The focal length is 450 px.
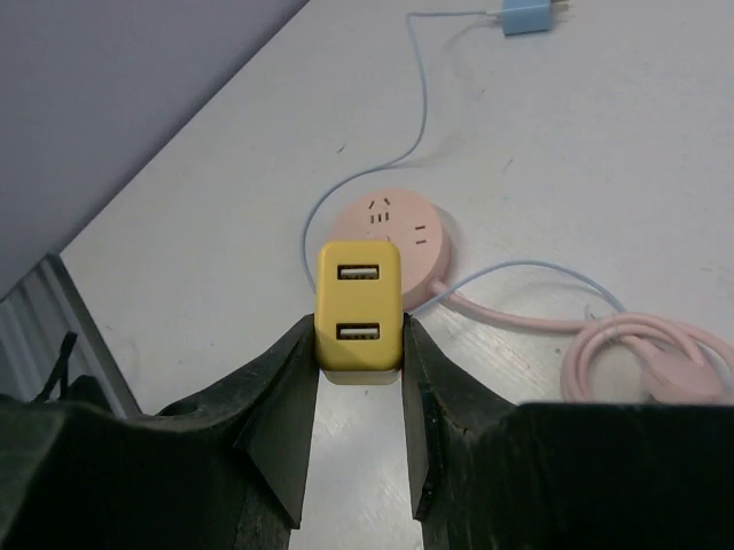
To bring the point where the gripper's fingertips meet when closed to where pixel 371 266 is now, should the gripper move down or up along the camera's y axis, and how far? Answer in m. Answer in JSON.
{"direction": "up", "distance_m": 0.020}

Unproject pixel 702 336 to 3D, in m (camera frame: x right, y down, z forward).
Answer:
(0.206, 0.040, 0.282)

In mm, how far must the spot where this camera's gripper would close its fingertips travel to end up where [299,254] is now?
280

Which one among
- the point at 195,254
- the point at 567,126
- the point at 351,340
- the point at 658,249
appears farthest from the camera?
the point at 195,254

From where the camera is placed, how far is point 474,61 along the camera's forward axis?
1.444 feet

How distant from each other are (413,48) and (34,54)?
1.226 ft

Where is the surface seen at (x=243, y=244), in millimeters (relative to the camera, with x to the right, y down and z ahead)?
(-132, -28, 449)

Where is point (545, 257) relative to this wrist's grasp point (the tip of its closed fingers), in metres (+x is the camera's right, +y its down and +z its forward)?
(0.133, -0.030, 0.190)

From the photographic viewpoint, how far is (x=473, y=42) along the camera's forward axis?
1.479ft

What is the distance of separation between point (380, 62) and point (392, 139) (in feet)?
0.361

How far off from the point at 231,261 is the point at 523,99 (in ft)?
1.032

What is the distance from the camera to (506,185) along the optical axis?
374 millimetres

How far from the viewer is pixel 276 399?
0.085 m

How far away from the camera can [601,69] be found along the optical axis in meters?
0.387

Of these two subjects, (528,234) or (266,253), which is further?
(266,253)

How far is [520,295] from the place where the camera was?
33.5 centimetres

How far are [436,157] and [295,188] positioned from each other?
14.5cm

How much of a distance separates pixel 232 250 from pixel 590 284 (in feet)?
1.071

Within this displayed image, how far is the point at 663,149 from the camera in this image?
1.115ft

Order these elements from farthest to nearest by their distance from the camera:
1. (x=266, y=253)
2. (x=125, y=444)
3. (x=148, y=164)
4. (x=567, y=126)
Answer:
(x=148, y=164), (x=266, y=253), (x=567, y=126), (x=125, y=444)

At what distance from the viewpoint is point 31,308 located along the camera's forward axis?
0.519 meters

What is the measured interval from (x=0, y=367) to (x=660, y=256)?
2.153ft

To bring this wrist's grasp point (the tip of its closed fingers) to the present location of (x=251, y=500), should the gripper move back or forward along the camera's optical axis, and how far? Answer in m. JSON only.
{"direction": "back", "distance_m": 0.106}

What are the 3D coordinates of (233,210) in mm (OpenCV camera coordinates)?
(-150, -65, 473)

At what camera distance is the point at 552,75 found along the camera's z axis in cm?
40.2

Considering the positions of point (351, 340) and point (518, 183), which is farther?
point (518, 183)
